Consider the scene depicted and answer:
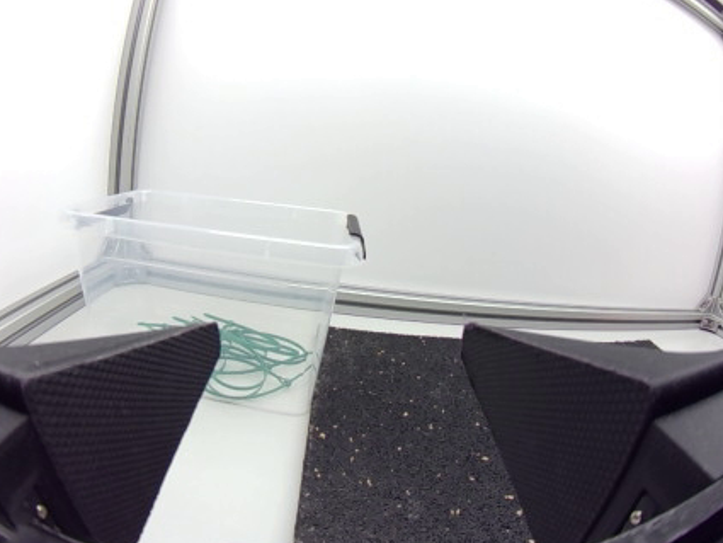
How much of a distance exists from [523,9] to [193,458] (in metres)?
0.774

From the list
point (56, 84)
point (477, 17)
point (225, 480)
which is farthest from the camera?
point (477, 17)

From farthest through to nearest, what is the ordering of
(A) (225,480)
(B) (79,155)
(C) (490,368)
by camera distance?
(B) (79,155) → (A) (225,480) → (C) (490,368)

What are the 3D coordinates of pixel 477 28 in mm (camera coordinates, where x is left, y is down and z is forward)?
(-199, -395, 525)

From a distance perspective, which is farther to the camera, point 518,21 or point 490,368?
point 518,21

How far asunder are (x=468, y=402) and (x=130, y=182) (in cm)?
59.5

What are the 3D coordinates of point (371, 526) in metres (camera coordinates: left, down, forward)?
(-0.010, 0.177, 0.224)

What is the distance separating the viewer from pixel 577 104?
569mm

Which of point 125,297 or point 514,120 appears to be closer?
point 125,297

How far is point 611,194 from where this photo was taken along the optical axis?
62.2cm

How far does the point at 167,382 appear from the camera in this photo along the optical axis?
73mm

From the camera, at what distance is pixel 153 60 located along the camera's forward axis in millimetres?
514

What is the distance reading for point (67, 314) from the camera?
0.409m

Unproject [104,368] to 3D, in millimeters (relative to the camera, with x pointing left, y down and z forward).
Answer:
(43, 18, 54)

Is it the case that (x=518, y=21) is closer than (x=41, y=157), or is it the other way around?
(x=41, y=157)

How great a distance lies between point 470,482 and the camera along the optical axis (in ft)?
0.896

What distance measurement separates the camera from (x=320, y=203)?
1.992ft

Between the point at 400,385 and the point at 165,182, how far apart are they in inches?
19.48

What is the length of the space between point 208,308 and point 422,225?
0.404 metres

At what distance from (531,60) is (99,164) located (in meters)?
0.744

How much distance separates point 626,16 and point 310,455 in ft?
2.948

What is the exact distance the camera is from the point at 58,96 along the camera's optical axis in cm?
35.3

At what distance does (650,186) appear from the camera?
0.620 meters
